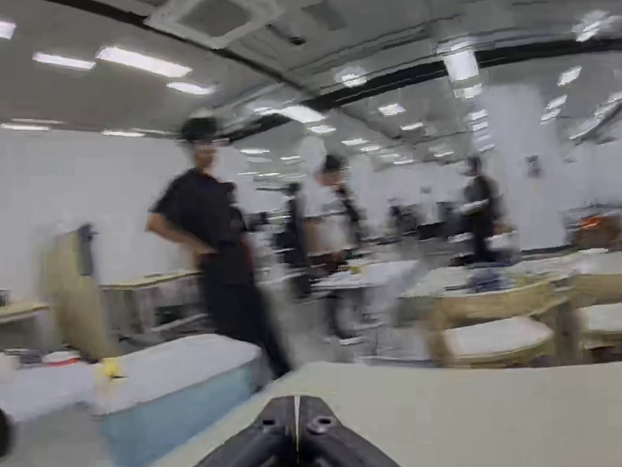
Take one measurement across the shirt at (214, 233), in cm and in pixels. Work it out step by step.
Actual size ~ 61.3 cm
Opposite edges: (174, 180), (249, 280)
Size in pixels = sqrt((249 - 174)**2 + (280 - 180)**2) = 125 px
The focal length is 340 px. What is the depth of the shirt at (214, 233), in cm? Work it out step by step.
Depth = focal length * actual size / size in pixels = 340 * 61.3 / 125 = 166.7 cm
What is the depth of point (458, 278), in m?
2.448
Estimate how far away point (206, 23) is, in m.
2.931
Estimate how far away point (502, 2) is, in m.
4.948
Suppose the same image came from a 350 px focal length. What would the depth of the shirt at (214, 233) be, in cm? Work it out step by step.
Depth = focal length * actual size / size in pixels = 350 * 61.3 / 125 = 171.6 cm
